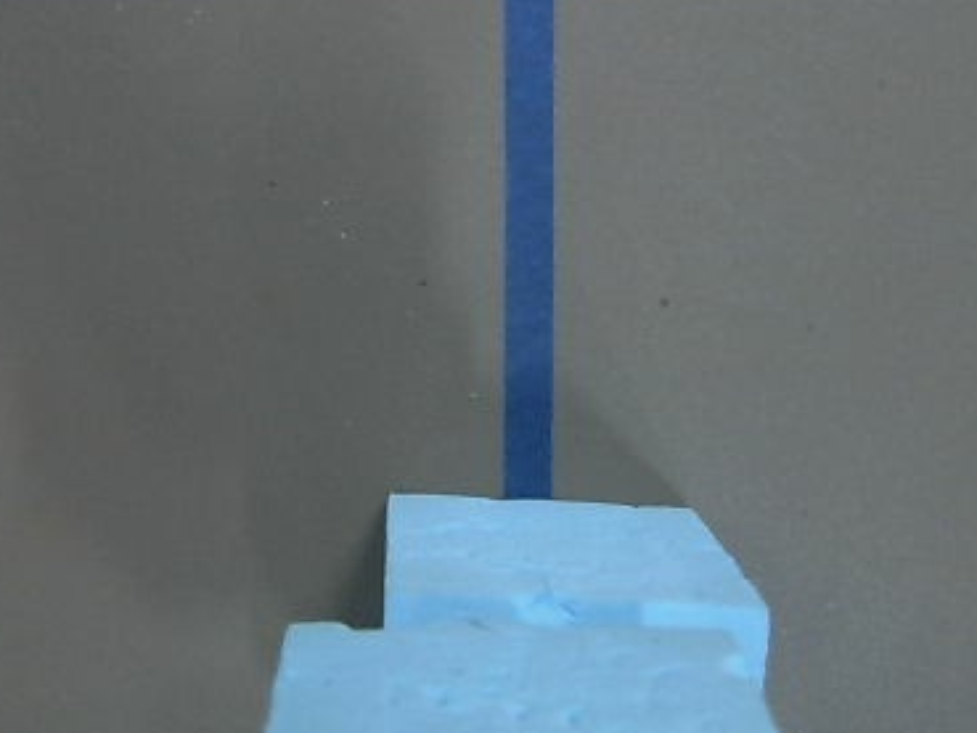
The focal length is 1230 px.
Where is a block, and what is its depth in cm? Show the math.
Position in the image: (546, 564)
Edge pixels: (388, 545), (763, 601)
Apparent size = sqrt((763 - 388)^2 + (601 - 545)^2) = 379 px
Physical size: about 6.5 cm
Depth = focal length * physical size / apparent size = 1230 * 6.5 / 379 = 21.1 cm
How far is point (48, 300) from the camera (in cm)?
24.9
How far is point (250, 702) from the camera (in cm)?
25.5
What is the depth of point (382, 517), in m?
0.253
